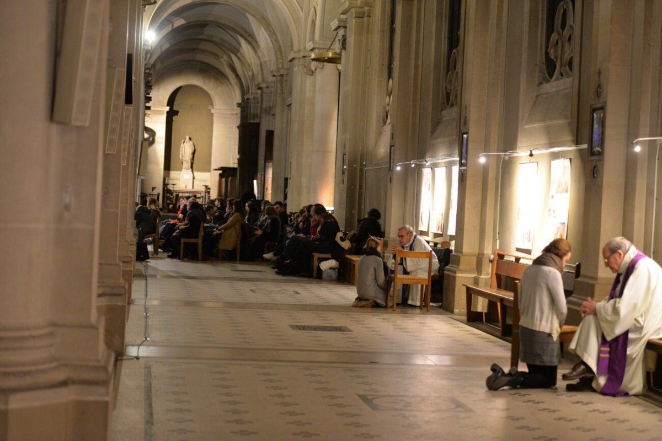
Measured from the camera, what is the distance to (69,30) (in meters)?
4.77

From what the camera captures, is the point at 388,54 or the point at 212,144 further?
the point at 212,144

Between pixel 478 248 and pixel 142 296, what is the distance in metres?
5.06

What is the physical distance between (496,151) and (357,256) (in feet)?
16.9

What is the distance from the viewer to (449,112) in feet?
51.2

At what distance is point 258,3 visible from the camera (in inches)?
1325

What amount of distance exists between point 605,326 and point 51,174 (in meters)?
4.88

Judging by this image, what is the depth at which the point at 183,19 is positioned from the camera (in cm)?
3891

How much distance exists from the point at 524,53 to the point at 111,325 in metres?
7.13

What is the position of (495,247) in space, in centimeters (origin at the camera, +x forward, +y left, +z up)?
(1280, -242, -39)

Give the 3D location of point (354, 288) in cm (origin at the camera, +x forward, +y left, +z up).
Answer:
(1617, -44, -126)

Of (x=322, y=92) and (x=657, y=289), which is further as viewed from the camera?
(x=322, y=92)

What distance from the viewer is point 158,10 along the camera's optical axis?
31688mm

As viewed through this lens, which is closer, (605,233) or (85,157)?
(85,157)

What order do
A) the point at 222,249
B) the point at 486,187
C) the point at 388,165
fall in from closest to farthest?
the point at 486,187 → the point at 388,165 → the point at 222,249

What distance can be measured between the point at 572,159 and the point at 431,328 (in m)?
2.80

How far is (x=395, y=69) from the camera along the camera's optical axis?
678 inches

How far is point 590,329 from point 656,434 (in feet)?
4.83

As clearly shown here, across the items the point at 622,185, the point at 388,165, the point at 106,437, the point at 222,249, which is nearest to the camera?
the point at 106,437

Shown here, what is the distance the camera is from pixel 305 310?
12.4 m

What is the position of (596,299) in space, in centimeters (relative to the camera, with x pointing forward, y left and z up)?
(901, -275, -82)

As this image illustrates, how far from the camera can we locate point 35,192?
462 cm

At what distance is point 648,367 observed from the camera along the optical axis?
773cm
